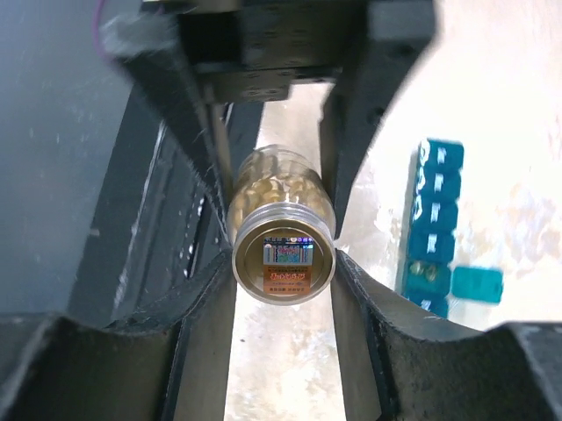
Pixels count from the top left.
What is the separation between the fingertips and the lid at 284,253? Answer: My estimate: 20 mm.
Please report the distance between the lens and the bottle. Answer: About 127 mm from the camera.
